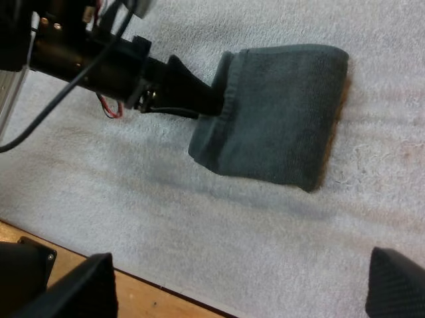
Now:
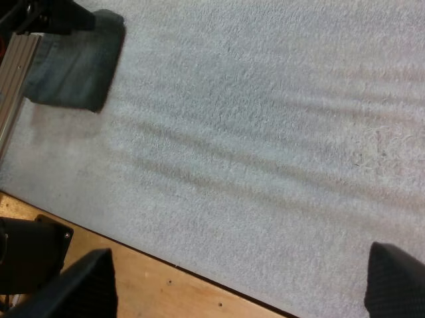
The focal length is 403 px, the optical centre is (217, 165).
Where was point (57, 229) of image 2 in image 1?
[40, 251]
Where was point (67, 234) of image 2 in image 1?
[50, 256]
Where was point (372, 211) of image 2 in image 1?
[354, 228]
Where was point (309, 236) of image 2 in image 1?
[293, 254]
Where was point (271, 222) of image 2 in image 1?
[255, 240]
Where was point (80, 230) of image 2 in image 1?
[64, 251]
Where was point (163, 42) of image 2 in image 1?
hidden
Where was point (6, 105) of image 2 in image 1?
out of view
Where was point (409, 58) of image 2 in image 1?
[385, 78]
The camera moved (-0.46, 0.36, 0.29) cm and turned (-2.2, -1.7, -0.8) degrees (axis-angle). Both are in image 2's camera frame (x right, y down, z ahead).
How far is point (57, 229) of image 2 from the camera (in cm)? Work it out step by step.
Same point in image 1: (40, 251)
Lens distortion: small
Corrected for the turn = (40, 251) rotated by (2.2, 1.7, 0.8) degrees = (54, 232)
Parallax in x = 54 - 57 = -3 px, too small to triangulate
Depth by eye ≈ 54.8 cm
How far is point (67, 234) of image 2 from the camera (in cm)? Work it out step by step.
Same point in image 1: (50, 256)
Lens distortion: small
Corrected for the turn = (50, 256) rotated by (2.2, 1.7, 0.8) degrees = (64, 237)
Parallax in x = 64 - 67 = -3 px, too small to triangulate
Depth by eye ≈ 54.4 cm
